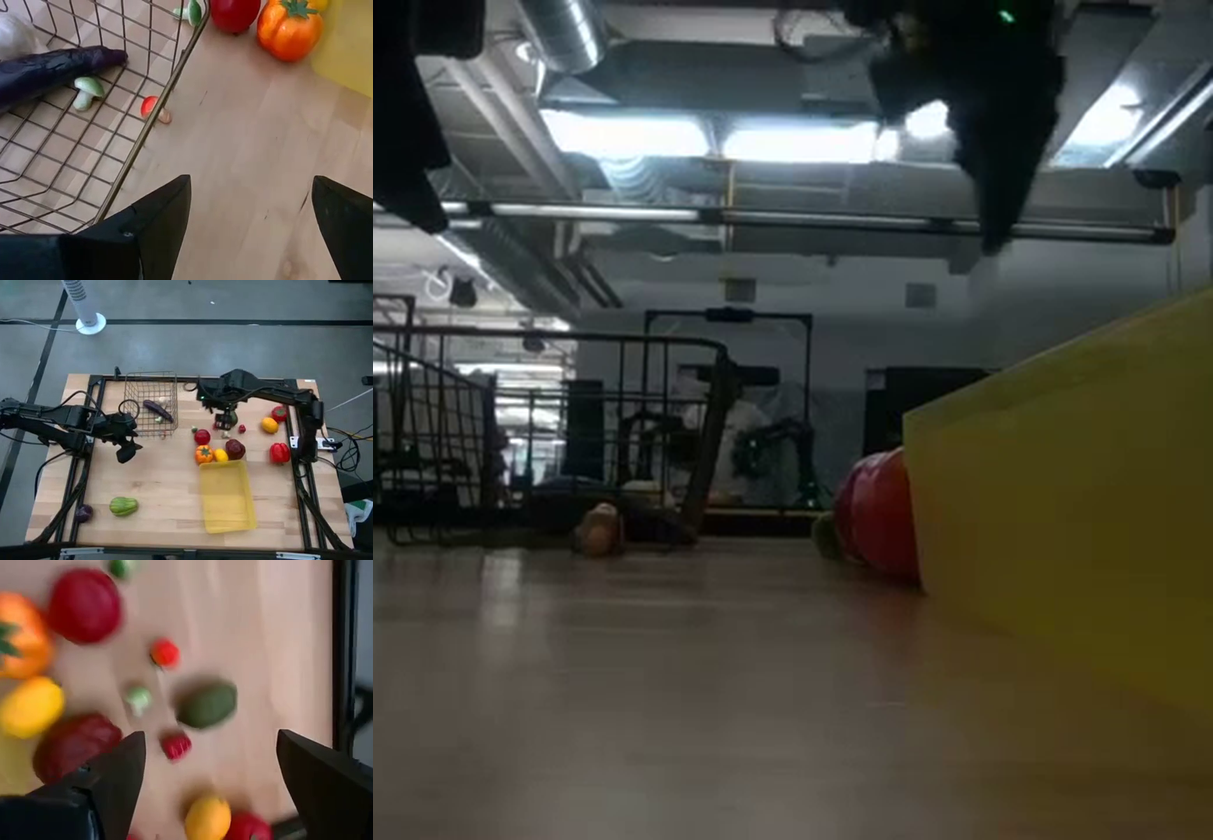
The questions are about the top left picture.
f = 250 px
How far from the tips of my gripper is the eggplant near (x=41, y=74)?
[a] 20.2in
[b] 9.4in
b
